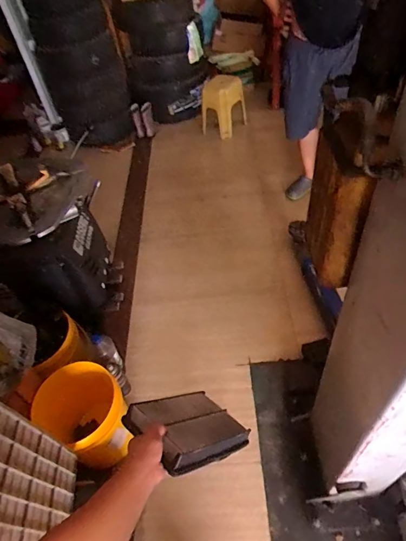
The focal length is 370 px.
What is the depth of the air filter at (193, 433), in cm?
79.5
